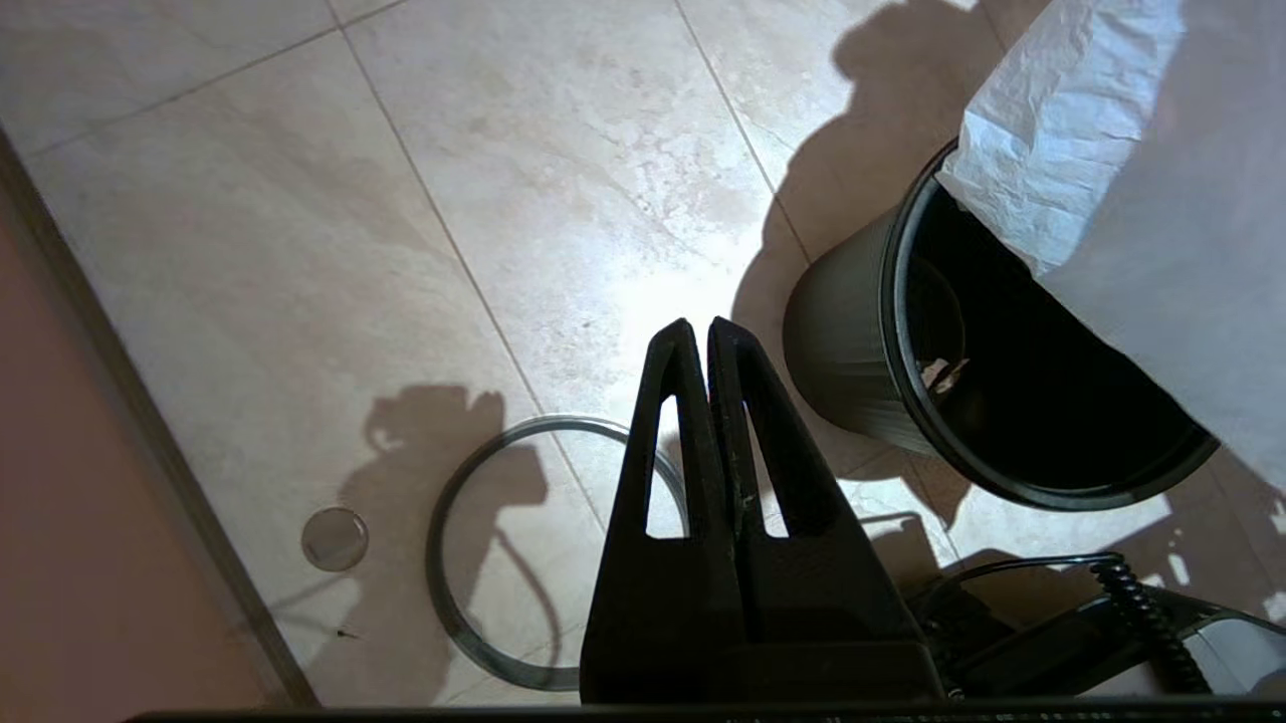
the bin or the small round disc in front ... The bin
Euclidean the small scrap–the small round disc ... 24 inches
